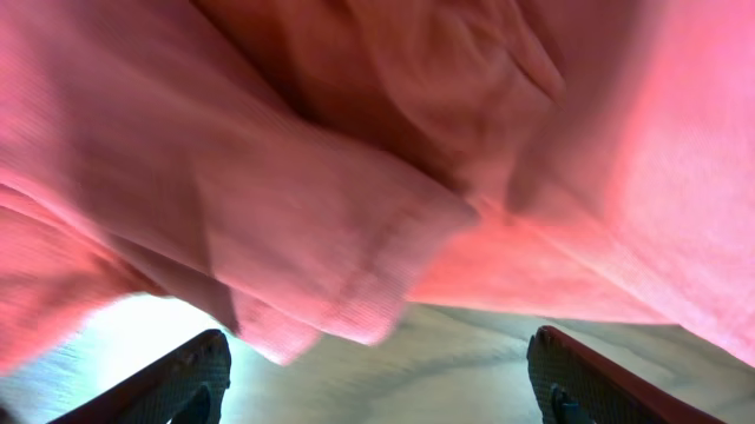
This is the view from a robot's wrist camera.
the cloth at (x=302, y=163) ahead of fingertips along the tool axis (cm): 1.2
required lateral move for the cloth at (x=302, y=163): left
Aim at the cloth at (x=302, y=163) image vertical direction: up
